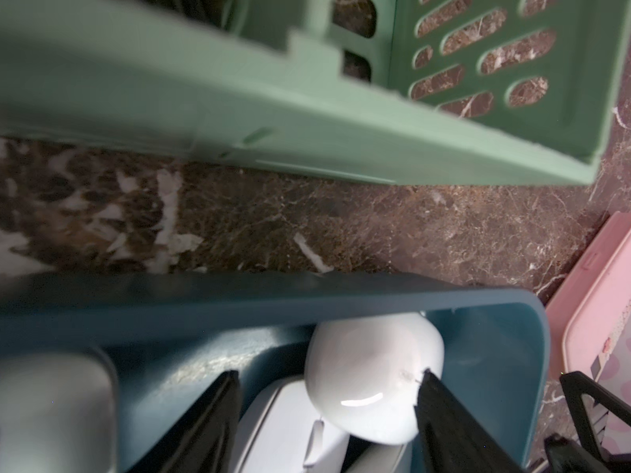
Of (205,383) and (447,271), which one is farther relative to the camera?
(447,271)

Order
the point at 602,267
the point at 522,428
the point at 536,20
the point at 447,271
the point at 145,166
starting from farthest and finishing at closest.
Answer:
1. the point at 602,267
2. the point at 447,271
3. the point at 522,428
4. the point at 145,166
5. the point at 536,20

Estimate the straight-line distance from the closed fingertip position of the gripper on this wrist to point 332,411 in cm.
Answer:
2.2

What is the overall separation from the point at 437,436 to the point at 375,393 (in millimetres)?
30

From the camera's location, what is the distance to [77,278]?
0.283ft

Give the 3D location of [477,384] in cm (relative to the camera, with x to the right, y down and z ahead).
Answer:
(9.0, 7.7, 14.2)

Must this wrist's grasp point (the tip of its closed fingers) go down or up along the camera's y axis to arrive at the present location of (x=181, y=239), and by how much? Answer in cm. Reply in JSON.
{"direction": "up", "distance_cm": 4.9}

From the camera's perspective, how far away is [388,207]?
0.147 metres

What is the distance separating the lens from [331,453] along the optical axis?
126mm

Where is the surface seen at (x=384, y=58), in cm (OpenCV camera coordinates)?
(3.2, -7.7, 12.1)

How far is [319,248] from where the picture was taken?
0.131 m

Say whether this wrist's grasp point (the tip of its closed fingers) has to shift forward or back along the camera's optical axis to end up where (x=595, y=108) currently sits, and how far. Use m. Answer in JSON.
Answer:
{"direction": "back", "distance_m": 0.037}

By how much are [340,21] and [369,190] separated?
0.234 ft

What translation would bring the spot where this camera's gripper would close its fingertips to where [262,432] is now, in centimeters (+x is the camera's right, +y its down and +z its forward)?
(-2.6, 2.5, 1.4)

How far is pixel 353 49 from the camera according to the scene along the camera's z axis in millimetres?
115

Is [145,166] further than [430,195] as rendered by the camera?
No

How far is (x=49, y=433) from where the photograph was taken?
0.254 feet

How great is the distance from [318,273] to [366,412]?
0.058 m

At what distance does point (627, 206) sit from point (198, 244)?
1.672ft

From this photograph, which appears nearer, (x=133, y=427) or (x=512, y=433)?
(x=133, y=427)

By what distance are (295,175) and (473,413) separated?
15.5 cm

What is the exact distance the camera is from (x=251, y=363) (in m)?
0.123

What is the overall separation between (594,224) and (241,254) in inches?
15.36

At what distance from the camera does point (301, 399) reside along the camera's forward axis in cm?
11.7

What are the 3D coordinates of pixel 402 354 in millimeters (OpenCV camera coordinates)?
(37, 47, 111)

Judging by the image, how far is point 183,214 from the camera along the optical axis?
4.07 inches

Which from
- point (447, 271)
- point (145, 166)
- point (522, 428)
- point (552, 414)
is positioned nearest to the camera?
point (145, 166)
